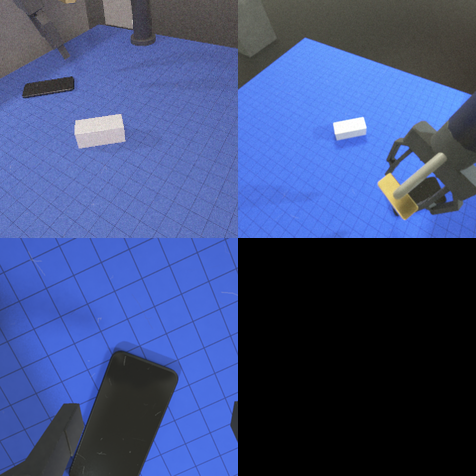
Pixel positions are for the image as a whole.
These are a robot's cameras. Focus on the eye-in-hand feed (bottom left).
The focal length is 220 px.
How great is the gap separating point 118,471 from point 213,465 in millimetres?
100

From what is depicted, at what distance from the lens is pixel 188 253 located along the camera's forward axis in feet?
0.631

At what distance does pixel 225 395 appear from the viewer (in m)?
0.206

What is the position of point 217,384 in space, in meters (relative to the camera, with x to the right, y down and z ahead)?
(0.099, 0.028, 0.206)

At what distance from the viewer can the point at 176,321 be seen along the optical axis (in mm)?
202

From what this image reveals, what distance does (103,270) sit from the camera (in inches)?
7.97

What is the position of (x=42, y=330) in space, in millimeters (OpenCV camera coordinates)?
(-72, -26, 216)

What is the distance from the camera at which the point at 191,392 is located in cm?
20.9

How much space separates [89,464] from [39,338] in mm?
134

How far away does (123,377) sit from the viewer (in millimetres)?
206

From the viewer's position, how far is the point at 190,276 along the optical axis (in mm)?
195

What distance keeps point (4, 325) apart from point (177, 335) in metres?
0.164

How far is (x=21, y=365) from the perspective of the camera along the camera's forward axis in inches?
8.76

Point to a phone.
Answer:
(124, 417)
